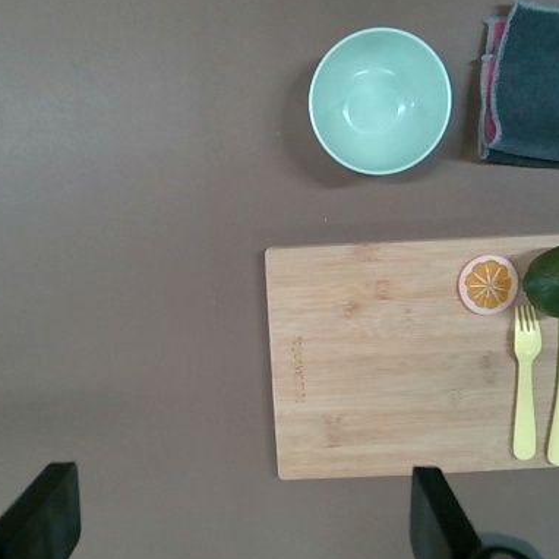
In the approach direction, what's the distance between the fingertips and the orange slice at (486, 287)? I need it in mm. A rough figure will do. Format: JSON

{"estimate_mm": 371}

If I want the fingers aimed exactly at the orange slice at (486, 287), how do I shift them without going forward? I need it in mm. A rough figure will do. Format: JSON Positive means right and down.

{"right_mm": 202, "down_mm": -4}

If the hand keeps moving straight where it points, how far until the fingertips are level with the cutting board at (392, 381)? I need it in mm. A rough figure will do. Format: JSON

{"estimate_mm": 383}

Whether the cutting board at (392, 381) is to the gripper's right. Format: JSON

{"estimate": true}

